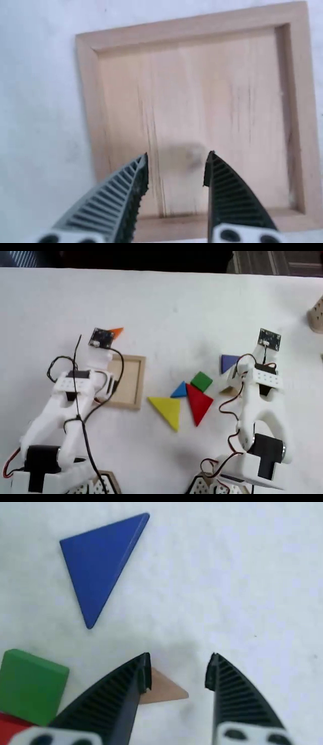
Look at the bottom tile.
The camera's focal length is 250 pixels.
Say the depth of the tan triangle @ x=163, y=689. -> 137 mm.
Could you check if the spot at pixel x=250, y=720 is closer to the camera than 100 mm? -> Yep.
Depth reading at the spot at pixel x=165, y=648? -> 135 mm.
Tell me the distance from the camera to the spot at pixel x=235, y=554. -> 125 mm.
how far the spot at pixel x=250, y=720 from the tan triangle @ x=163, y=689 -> 62 mm.
